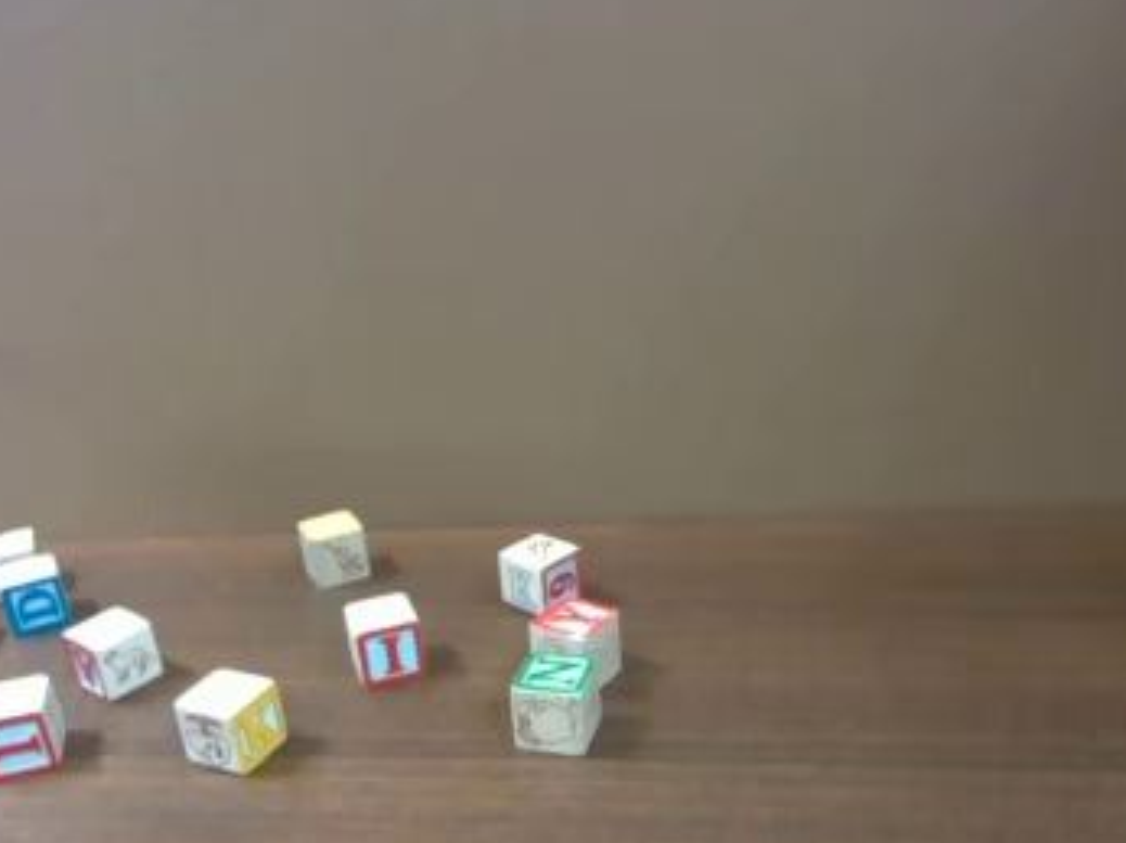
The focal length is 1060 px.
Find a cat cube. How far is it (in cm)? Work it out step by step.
Position in the image: (112, 646)
Edges: (95, 615), (133, 691)
Span in the image = √((133 - 95)² + (691 - 615)²) = 85 px
Physical span ≈ 3.9 cm
Depth = focal length × physical span / span in the image = 1060 × 3.9 / 85 = 48.6 cm
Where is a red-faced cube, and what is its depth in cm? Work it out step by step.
Position in the image: (379, 620)
Edges: (375, 600), (396, 682)
Span in the image = √((396 - 375)² + (682 - 600)²) = 85 px
Physical span ≈ 3.9 cm
Depth = focal length × physical span / span in the image = 1060 × 3.9 / 85 = 48.6 cm
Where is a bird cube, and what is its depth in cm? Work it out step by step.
Position in the image: (229, 711)
Edges: (177, 722), (284, 722)
Span in the image = 284 - 177 = 107 px
Physical span ≈ 4.3 cm
Depth = focal length × physical span / span in the image = 1060 × 4.3 / 107 = 42.6 cm
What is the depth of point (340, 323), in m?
0.59
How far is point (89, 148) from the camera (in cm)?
56.0
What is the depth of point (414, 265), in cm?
57.6
